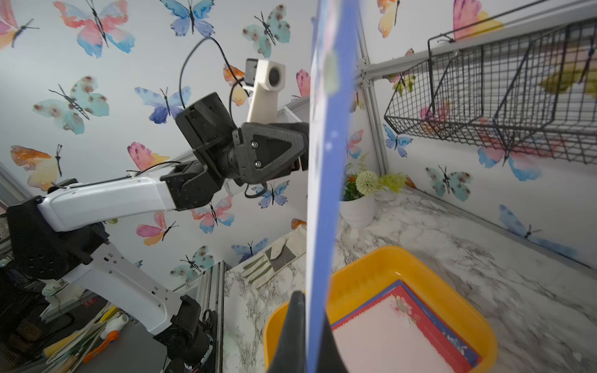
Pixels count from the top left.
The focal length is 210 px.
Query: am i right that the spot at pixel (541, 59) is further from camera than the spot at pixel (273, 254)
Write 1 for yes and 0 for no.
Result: 0
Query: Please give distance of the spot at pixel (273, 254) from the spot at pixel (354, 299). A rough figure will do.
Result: about 319 millimeters
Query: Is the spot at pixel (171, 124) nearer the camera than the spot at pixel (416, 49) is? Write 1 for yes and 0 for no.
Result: 0
